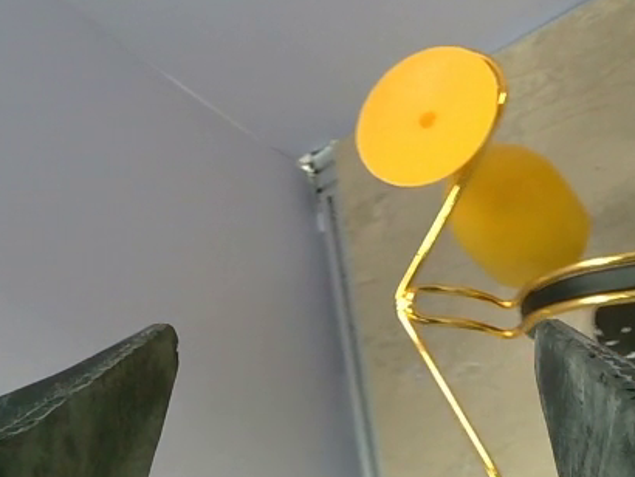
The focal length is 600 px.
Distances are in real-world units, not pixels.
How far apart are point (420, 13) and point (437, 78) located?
0.365 meters

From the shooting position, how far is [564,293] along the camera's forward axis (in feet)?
0.785

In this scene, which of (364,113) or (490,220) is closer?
(364,113)

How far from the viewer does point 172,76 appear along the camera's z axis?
656mm

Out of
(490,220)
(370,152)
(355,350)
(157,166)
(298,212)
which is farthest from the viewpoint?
(298,212)

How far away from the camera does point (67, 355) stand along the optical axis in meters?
0.434

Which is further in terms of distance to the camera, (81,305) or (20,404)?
(81,305)

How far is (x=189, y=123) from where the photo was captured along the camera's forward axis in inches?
25.73

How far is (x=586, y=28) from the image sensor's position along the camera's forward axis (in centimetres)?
59.0

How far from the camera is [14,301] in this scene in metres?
0.420

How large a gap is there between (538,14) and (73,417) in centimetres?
65.6

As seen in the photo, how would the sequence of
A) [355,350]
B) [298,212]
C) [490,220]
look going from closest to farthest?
[490,220] < [355,350] < [298,212]

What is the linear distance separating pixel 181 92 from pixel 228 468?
1.267ft

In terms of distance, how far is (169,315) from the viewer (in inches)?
20.53

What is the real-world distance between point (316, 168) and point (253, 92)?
0.142 meters

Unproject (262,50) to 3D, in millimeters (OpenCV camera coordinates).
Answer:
(-57, -198, 641)

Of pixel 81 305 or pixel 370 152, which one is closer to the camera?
pixel 370 152

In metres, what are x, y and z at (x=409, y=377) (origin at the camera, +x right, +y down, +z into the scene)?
(0.091, 0.136, 0.586)

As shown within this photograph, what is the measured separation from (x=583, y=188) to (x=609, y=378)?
486mm

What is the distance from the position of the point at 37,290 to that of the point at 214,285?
0.173 m

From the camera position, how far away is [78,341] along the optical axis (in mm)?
444

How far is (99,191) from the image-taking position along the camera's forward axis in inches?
20.37

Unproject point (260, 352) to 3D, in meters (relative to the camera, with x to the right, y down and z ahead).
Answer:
(-0.053, 0.110, 0.594)
